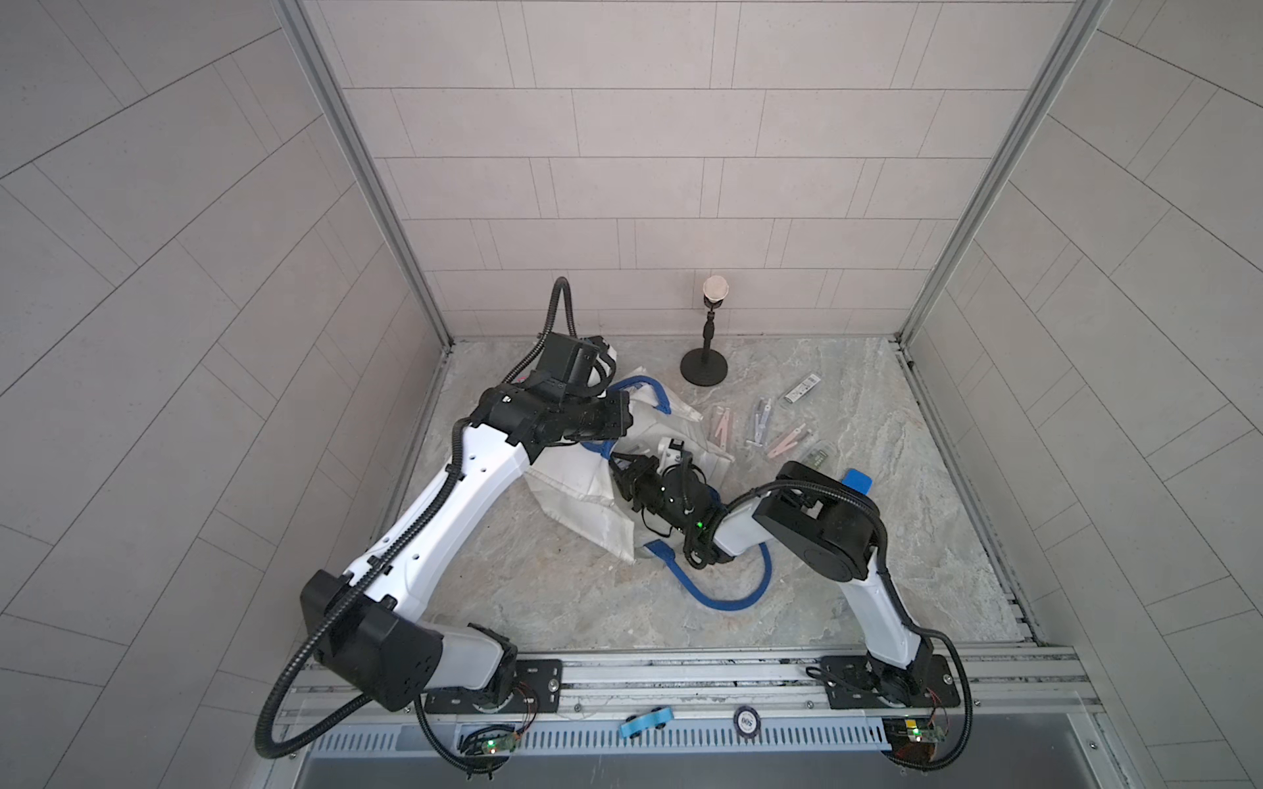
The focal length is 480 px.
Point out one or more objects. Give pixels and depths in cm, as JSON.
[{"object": "pink compass in clear case", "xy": [784, 445], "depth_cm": 101.6}, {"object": "round black badge", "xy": [746, 719], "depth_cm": 71.0}, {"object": "blue tape piece", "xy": [663, 715], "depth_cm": 70.0}, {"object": "black stand with pink ball", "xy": [706, 365], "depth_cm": 115.2}]
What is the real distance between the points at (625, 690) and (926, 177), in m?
1.06
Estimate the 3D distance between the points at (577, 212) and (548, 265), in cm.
16.0
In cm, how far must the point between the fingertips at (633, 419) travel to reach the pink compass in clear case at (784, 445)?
40.5
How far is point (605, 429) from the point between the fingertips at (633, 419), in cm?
10.1
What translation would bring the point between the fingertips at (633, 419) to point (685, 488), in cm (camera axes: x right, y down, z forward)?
7.9, 10.2, -2.7
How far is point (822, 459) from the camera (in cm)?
98.4
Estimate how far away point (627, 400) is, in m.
0.66
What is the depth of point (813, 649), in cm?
79.5
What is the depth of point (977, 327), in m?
1.02
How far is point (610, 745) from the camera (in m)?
0.70
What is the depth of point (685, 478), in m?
0.74
